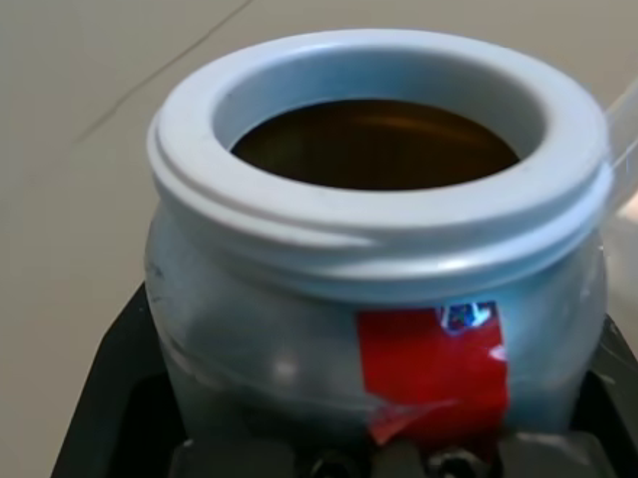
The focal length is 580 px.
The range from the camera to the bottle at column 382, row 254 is 6.0 cm.
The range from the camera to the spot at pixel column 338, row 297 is 6.2 cm.
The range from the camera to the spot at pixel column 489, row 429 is 6.7 cm.
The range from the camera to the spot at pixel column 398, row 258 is 6.1 cm.
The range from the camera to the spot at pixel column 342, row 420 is 6.5 cm.
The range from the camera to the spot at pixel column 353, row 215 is 6.1 cm.
